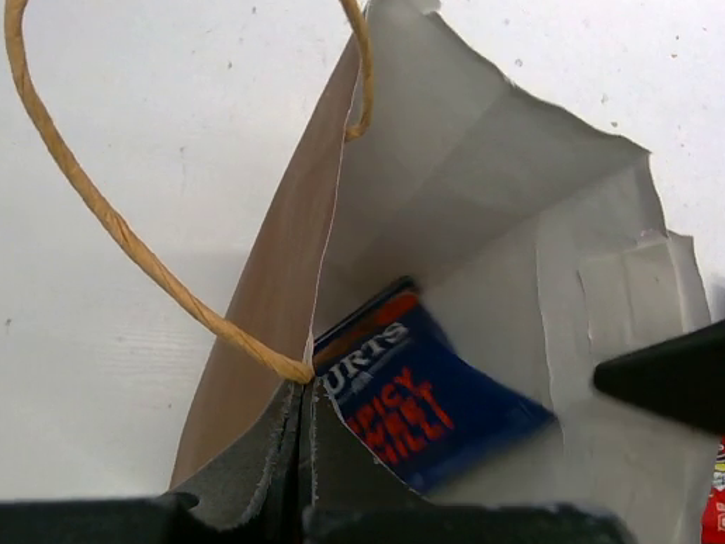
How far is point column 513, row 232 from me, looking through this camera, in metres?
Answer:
0.272m.
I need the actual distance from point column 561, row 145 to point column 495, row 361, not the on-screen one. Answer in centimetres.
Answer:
11.0cm.
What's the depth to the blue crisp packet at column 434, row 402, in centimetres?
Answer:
28.3cm.
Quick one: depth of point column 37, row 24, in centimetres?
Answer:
44.6cm.
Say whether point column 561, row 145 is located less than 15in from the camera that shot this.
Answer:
Yes.
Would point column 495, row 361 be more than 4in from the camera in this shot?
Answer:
Yes.
